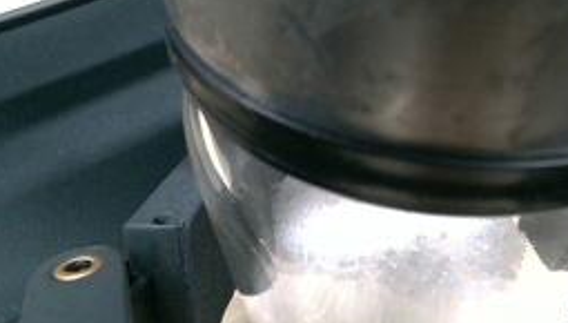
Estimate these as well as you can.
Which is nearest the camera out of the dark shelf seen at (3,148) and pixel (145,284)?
pixel (145,284)
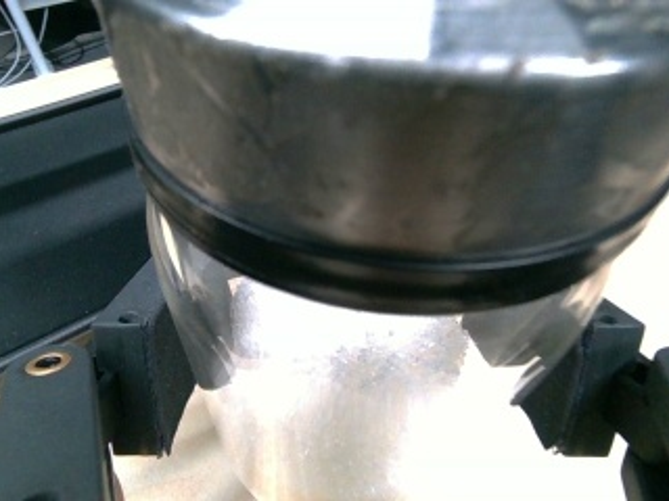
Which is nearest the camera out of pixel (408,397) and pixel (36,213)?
pixel (408,397)
